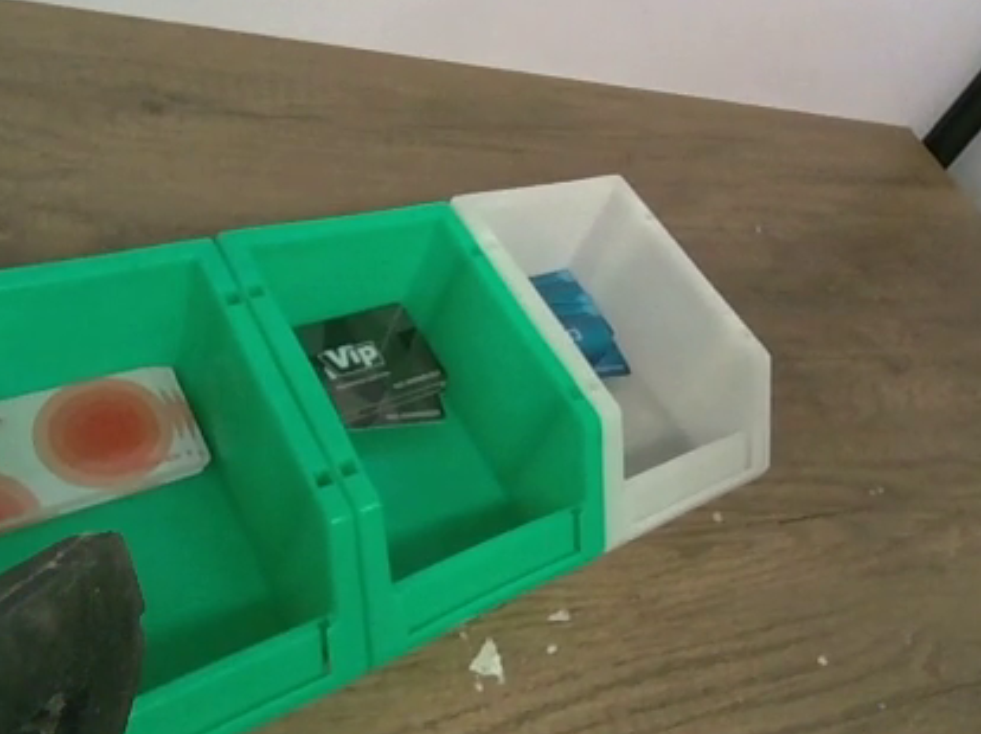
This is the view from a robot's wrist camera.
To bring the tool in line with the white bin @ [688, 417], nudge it right.
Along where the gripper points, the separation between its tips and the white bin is 36 centimetres.
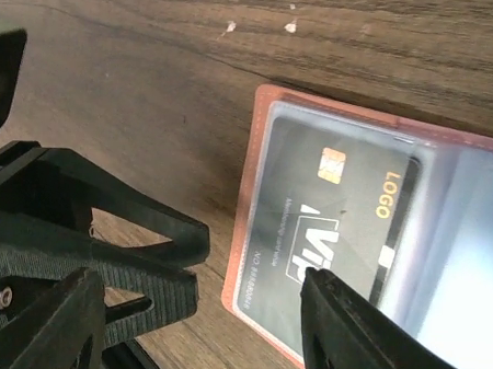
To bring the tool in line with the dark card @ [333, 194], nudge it right.
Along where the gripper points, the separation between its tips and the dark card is 5 centimetres.
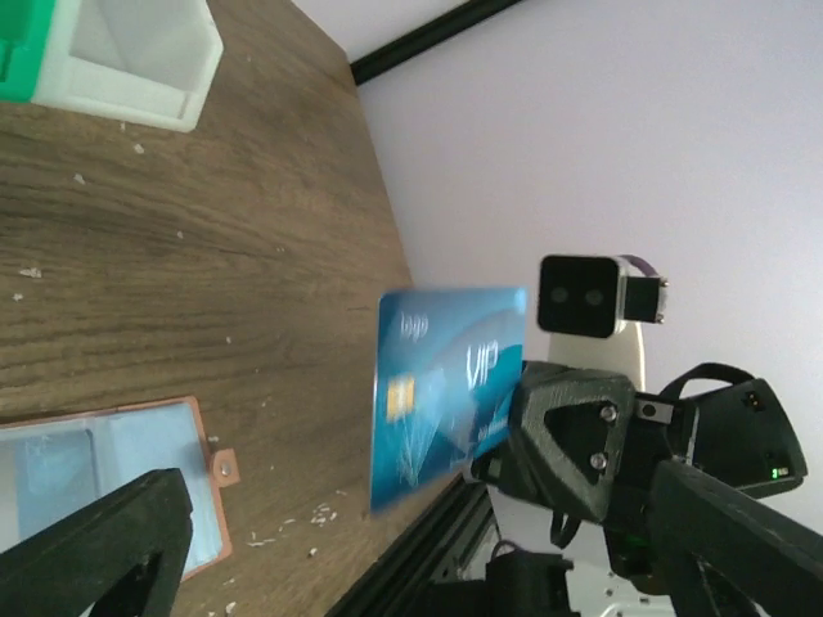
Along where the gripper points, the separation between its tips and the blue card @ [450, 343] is 5 centimetres.
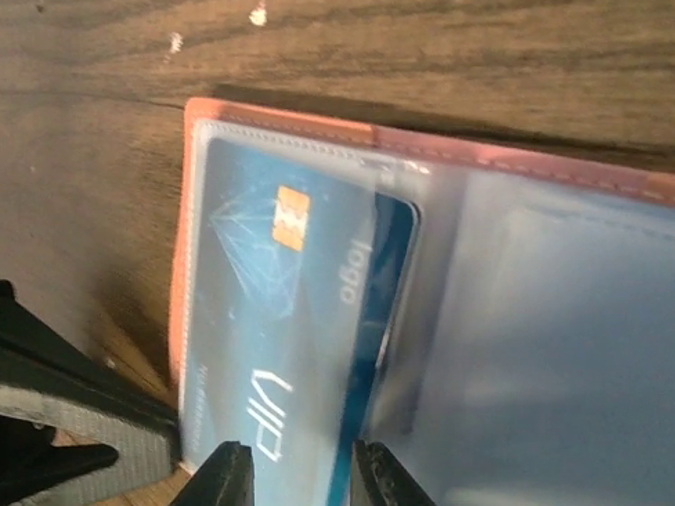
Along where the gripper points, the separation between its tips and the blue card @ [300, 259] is 2 centimetres.
